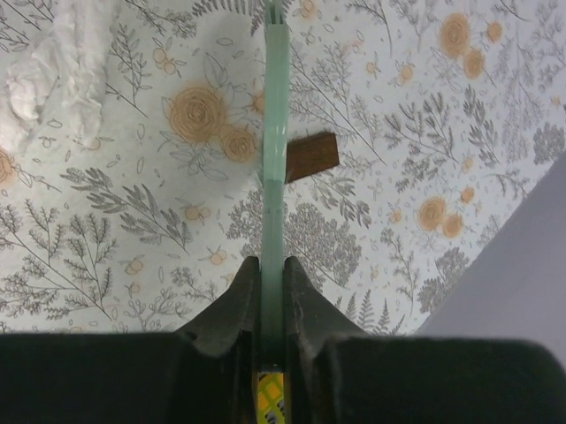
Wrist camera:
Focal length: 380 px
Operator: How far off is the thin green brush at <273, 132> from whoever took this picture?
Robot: About 0.125 m from the camera.
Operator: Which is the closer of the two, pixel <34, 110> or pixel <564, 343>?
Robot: Should be pixel <34, 110>.
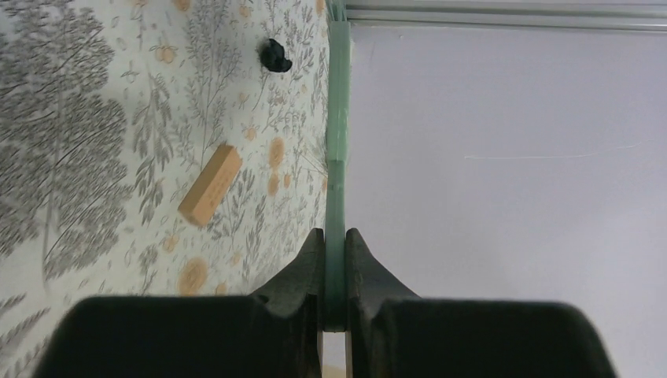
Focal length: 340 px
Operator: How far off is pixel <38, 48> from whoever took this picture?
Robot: About 0.167 m from the camera.
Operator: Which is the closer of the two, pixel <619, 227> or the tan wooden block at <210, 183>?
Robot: Should be the tan wooden block at <210, 183>.
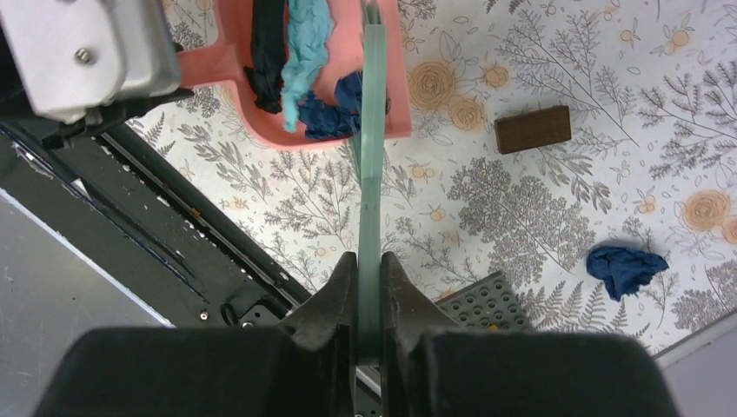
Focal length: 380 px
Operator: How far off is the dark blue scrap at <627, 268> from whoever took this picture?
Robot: About 0.346 m from the camera.
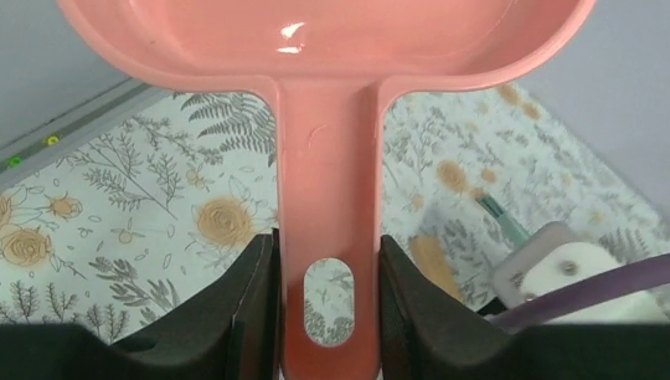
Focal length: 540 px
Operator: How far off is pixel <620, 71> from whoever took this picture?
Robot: About 0.655 m from the camera.
